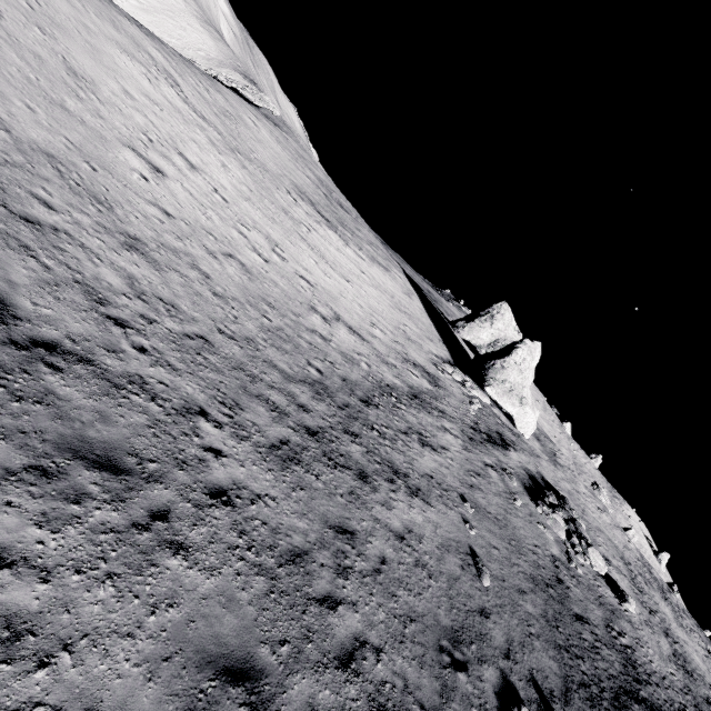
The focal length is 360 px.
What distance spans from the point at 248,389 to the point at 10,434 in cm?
563

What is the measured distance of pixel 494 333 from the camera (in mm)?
39156

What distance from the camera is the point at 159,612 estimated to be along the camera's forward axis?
5.43 m

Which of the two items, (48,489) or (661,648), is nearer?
(48,489)

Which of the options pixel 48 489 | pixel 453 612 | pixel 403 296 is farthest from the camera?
pixel 403 296

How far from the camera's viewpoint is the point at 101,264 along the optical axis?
9773 mm

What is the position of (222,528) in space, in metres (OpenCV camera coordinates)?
(-2.67, 3.48, 7.16)

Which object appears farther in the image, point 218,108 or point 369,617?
point 218,108

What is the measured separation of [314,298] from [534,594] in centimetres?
1597

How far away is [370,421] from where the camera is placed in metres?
14.5

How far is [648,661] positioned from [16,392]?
77.1 ft

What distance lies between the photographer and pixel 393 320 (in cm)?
2573

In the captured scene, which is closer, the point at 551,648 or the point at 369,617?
the point at 369,617

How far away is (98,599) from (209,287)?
10.1m

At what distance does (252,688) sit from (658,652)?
20.4 m

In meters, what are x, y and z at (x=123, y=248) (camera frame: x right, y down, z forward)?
(-7.10, -3.29, 10.90)

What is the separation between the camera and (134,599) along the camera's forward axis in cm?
532

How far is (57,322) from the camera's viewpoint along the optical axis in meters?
7.65

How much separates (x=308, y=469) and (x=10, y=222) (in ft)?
31.2

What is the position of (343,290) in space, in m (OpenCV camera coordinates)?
(-0.74, -4.15, 22.69)

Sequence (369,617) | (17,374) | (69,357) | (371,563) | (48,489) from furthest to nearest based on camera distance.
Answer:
(371,563) → (369,617) → (69,357) → (17,374) → (48,489)

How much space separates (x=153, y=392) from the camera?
829cm

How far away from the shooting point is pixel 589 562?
58.5ft
